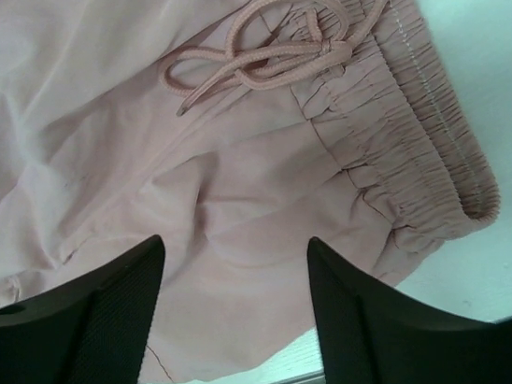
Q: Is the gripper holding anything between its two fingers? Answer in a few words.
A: No, the fingers are open
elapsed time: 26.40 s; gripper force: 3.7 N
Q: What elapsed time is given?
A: 26.40 s
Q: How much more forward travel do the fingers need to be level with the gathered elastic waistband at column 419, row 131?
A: About 6.0 centimeters
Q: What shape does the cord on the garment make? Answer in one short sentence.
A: The cord is tied in a bow with curved loops.
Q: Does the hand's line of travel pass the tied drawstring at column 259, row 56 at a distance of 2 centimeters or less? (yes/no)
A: No
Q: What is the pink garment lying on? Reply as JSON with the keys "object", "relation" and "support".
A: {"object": "pink garment", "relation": "on", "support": "pale surface"}
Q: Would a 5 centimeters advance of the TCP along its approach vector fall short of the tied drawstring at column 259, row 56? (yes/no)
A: Yes
